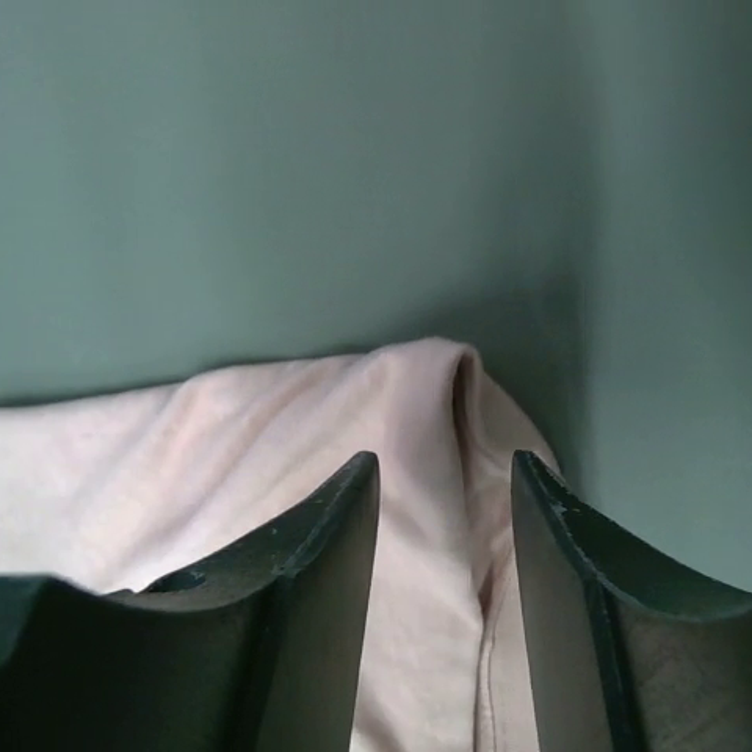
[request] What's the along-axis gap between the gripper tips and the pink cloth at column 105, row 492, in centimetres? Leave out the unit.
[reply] 3
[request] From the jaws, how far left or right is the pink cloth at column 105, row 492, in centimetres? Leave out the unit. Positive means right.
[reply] -12
